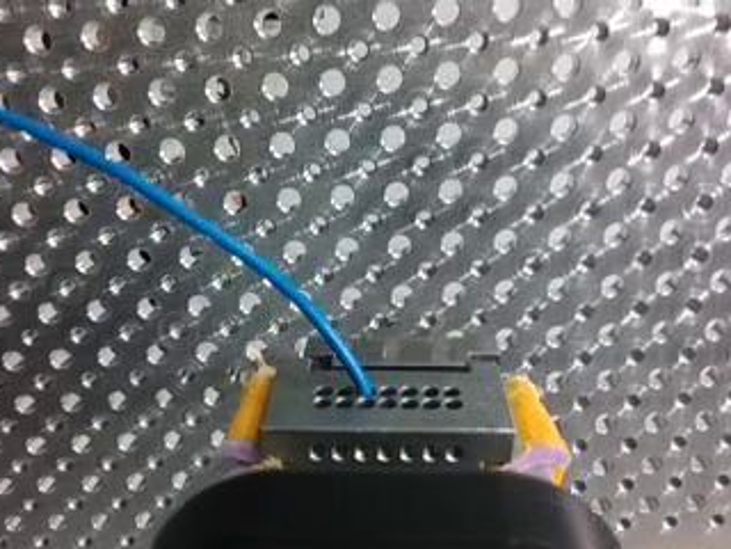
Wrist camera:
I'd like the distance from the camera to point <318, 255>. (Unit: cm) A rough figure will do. It's about 27 centimetres away.
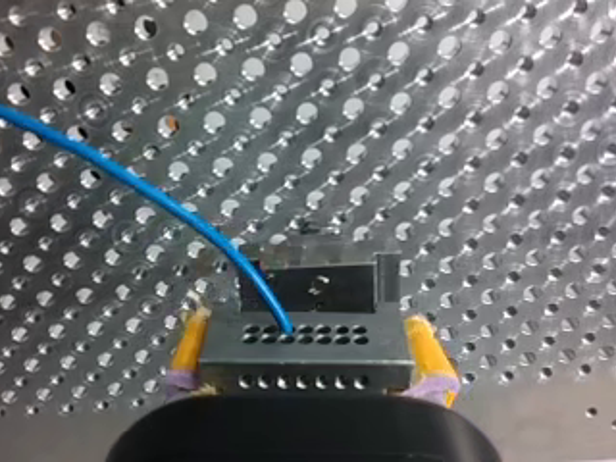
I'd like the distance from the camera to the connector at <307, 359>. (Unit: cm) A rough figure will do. It's about 12 centimetres away.
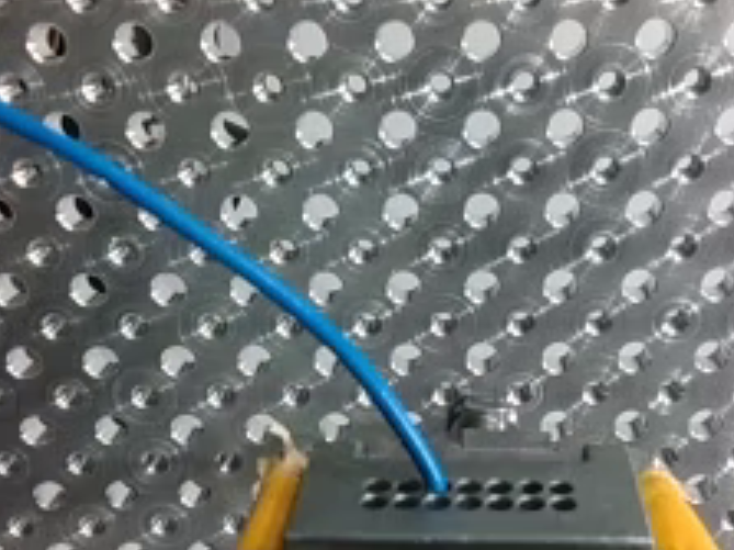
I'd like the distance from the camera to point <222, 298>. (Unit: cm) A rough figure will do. It's about 26 centimetres away.
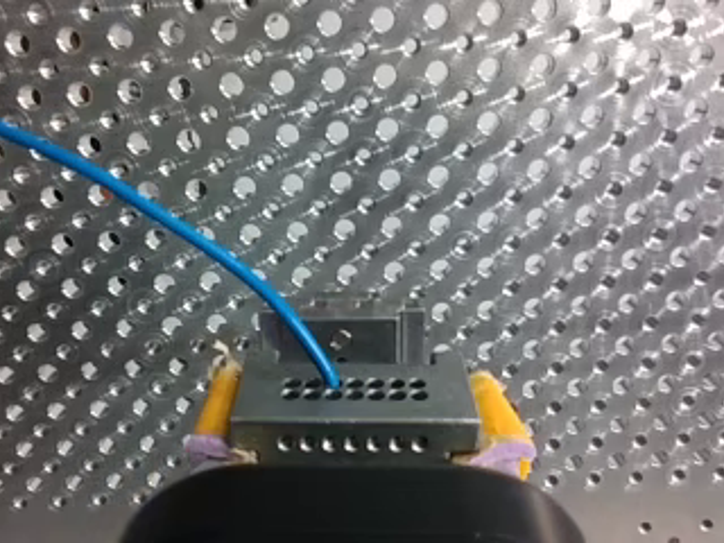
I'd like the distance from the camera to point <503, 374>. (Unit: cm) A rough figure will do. It's about 32 centimetres away.
